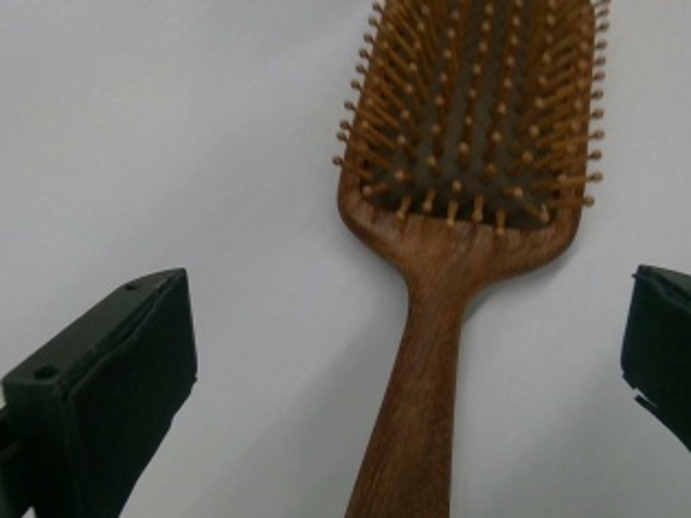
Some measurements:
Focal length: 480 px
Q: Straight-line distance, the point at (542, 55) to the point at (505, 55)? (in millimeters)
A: 13 mm
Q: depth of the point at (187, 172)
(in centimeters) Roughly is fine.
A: 20 cm
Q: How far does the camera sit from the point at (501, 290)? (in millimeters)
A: 162 mm
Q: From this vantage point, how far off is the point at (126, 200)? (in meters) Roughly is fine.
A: 0.20 m
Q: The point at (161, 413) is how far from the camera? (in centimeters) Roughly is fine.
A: 8 cm
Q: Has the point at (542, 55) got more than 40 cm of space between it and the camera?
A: no
